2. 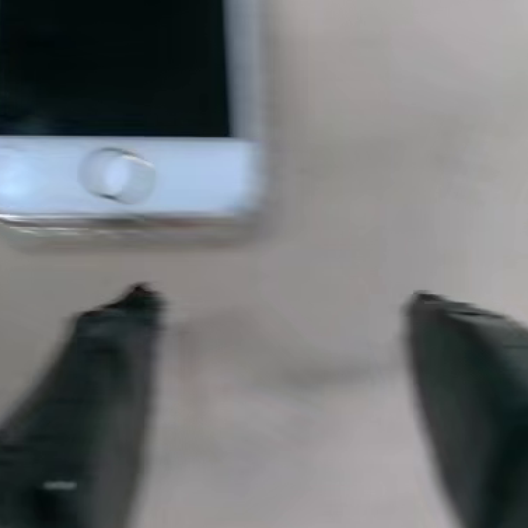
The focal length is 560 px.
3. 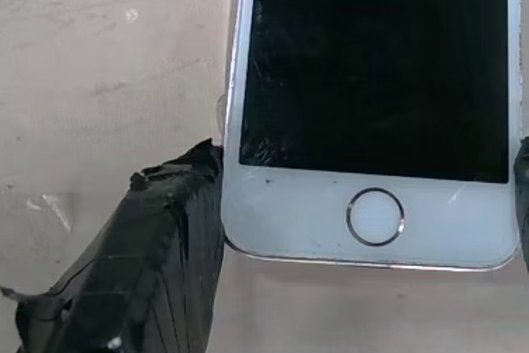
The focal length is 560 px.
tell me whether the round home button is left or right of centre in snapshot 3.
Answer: Right.
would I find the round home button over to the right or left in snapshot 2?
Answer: Left.
